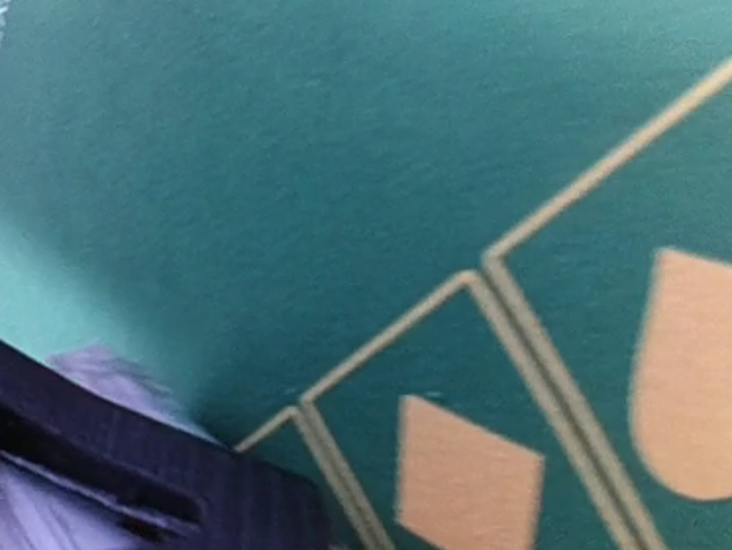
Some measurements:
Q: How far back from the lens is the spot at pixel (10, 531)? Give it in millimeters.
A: approx. 81 millimetres
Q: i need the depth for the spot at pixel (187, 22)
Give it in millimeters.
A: approx. 120 millimetres
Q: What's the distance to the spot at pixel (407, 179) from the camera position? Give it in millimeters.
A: approx. 95 millimetres
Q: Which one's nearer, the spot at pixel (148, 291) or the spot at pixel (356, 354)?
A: the spot at pixel (356, 354)
